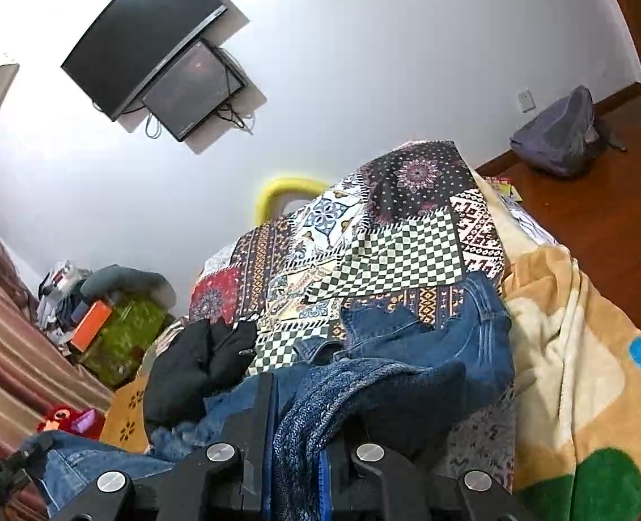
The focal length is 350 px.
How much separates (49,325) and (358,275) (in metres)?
2.05

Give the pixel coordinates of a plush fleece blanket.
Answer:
[599, 406]

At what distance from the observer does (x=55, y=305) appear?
1587 millimetres

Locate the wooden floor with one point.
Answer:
(639, 207)

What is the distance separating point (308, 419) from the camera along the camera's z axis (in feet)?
0.30

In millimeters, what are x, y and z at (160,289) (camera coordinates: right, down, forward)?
(-962, 163, 1960)

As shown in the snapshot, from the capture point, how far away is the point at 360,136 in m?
1.49

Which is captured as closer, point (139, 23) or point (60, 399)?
point (139, 23)

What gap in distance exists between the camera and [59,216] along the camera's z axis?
1.66 metres

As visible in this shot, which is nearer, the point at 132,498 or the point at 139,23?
the point at 132,498

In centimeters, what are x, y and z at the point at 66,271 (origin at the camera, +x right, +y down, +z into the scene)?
(-142.3, 2.1, 160.2)

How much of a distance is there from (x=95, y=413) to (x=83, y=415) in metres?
0.06

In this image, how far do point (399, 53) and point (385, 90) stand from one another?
0.19m

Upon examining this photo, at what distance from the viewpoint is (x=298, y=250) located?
2.525ft

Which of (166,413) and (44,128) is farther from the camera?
(44,128)

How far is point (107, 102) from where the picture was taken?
1.28 m

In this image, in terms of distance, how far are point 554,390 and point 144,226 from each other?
190.4cm

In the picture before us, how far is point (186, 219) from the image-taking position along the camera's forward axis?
1.71 metres

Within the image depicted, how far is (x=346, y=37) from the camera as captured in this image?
1.24 meters
